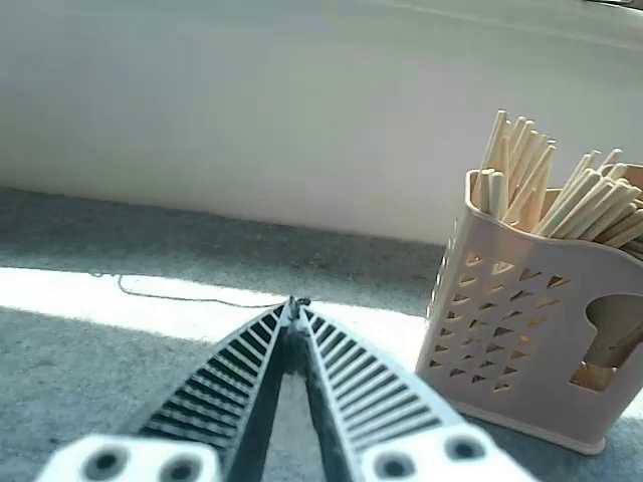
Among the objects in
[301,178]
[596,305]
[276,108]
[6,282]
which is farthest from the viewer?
[301,178]

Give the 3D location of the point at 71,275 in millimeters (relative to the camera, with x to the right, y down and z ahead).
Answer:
(-223, 31, 407)

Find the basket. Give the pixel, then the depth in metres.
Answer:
[502, 332], 0.295 metres

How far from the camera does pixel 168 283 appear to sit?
415mm

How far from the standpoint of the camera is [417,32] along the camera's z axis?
1.354 ft

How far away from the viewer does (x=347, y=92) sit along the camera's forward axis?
44.8 cm

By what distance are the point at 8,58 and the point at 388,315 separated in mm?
444

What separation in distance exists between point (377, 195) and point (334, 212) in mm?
53

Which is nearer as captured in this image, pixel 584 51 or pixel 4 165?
pixel 584 51

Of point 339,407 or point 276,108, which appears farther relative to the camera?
point 276,108

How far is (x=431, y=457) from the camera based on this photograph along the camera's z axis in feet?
0.240

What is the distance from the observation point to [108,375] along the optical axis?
1.053 feet

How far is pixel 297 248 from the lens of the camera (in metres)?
0.495

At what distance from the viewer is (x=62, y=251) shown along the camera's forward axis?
1.430 feet

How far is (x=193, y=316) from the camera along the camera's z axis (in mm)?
383

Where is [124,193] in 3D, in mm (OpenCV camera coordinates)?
(-225, -54, 518)

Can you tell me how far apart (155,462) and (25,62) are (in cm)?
50.1
